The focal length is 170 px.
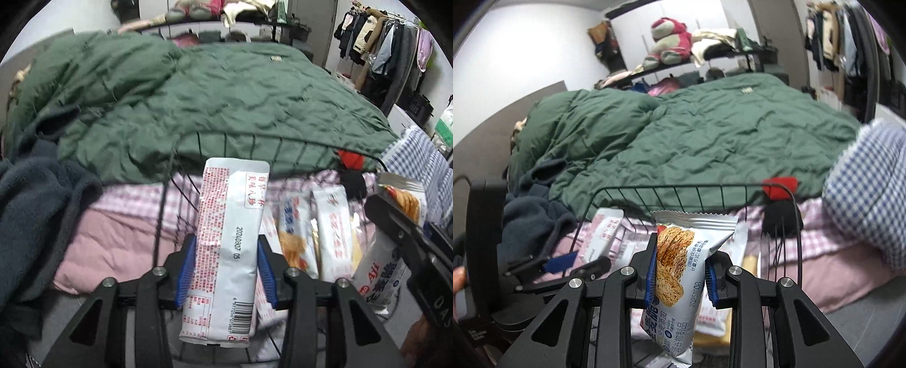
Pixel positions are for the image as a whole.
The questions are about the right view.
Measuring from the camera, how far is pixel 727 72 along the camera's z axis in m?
1.418

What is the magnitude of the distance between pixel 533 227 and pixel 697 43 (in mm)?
1710

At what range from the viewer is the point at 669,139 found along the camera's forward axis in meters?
0.615

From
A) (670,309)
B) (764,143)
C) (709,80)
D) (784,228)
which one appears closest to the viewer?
(670,309)

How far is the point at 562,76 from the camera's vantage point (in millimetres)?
1358

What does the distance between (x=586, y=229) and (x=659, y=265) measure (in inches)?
14.61

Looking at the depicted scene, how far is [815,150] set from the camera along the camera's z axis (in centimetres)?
33.0

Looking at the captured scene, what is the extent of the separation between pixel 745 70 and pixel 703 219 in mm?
1929

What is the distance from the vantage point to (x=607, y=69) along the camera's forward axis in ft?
6.970

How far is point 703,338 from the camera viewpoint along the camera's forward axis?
14.8cm

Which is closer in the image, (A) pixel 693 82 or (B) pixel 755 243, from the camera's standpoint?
(B) pixel 755 243

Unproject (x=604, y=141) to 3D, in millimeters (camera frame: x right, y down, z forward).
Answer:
(-304, -194, 639)

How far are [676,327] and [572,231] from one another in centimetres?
43.6

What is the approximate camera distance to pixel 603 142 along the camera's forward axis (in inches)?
24.99

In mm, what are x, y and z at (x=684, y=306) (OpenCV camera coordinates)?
(2, 64, 81)

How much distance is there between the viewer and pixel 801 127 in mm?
454

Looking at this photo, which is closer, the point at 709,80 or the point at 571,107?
the point at 571,107
